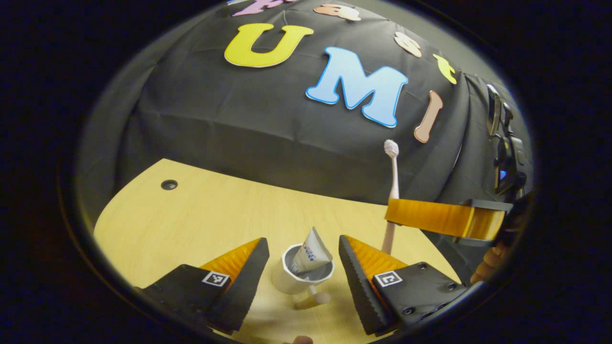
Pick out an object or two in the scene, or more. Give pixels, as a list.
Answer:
- toothpaste [311, 248]
- cup [301, 277]

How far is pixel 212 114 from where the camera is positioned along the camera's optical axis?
17.23 inches

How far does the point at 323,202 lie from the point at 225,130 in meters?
0.47

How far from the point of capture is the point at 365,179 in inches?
25.50

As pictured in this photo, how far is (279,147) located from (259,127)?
0.11 m

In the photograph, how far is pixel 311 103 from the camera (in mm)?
477

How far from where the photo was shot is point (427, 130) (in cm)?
53.8

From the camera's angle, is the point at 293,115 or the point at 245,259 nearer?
the point at 245,259

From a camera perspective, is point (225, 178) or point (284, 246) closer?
point (284, 246)

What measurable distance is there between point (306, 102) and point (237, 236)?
0.50 metres

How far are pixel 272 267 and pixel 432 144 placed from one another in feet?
2.77

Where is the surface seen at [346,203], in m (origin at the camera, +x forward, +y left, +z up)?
(0.621, -0.175, -0.139)

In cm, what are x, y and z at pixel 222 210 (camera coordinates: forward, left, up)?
(34.9, 21.9, -10.7)

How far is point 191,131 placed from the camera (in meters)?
0.45

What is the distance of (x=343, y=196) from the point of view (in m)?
0.67

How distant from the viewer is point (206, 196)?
0.37m

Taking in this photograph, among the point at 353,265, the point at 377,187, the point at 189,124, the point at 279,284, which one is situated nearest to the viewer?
the point at 353,265

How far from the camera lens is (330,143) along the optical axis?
1.810 ft
